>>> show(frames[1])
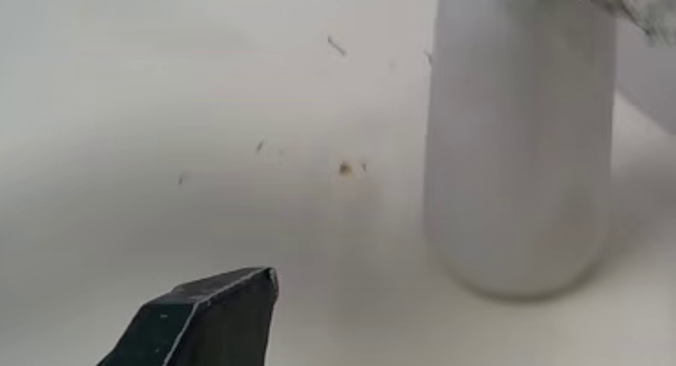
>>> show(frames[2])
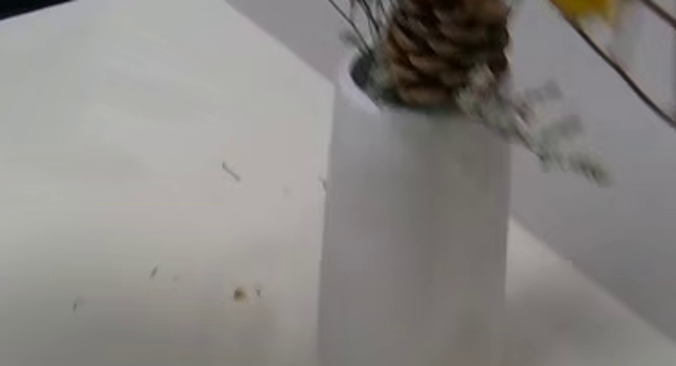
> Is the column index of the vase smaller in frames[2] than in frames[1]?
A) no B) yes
B
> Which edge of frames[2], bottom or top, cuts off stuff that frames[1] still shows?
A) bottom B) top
A
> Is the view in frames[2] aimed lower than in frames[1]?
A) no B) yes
A
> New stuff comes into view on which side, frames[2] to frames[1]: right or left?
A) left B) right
A
